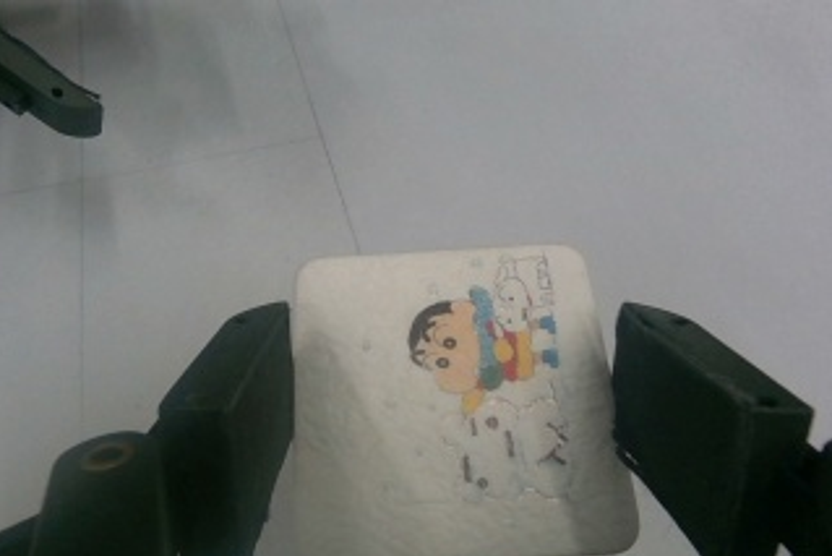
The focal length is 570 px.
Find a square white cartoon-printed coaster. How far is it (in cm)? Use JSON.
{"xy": [460, 468], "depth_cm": 8.4}
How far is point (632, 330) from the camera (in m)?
0.085
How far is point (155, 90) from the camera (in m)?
0.242
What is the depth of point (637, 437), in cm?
8.3
